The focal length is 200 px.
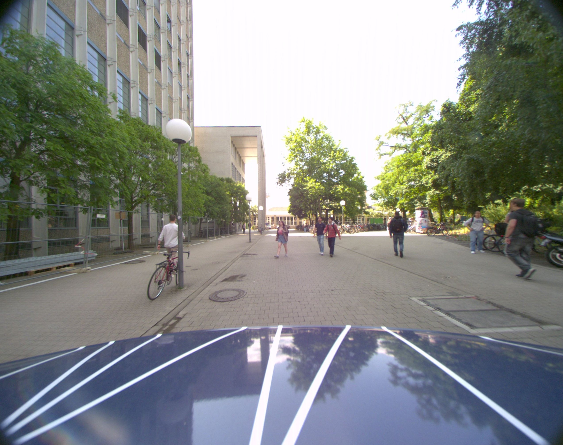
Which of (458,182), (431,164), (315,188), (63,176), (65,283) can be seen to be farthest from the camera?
(315,188)

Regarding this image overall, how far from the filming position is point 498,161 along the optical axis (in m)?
7.07

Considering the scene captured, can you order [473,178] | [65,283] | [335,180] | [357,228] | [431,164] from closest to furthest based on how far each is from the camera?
[65,283] < [473,178] < [431,164] < [357,228] < [335,180]

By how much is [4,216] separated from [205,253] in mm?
6799

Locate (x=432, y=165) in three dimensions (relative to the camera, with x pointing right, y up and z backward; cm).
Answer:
(1278, 481, -1716)

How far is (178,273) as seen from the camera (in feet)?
15.2

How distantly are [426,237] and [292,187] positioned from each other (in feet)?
71.3

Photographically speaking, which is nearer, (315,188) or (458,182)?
(458,182)

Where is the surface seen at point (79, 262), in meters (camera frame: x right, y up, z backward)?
(-7.11, -1.39, -7.02)

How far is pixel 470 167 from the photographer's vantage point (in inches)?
296

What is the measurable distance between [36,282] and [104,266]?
1.49 meters

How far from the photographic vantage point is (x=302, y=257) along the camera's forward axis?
9.32m

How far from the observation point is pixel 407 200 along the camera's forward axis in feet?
79.8

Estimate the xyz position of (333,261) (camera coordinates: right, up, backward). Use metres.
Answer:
(2.07, -1.57, -8.04)

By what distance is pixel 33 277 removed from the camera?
5791 mm

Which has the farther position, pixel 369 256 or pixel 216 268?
pixel 369 256

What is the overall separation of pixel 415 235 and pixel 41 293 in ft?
70.2

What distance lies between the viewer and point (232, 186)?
92.5 feet

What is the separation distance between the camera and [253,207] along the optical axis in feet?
207

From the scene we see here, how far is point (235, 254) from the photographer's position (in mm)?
10636

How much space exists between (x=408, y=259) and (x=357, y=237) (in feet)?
33.5

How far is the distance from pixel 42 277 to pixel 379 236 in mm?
19433

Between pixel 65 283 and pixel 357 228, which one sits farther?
pixel 357 228
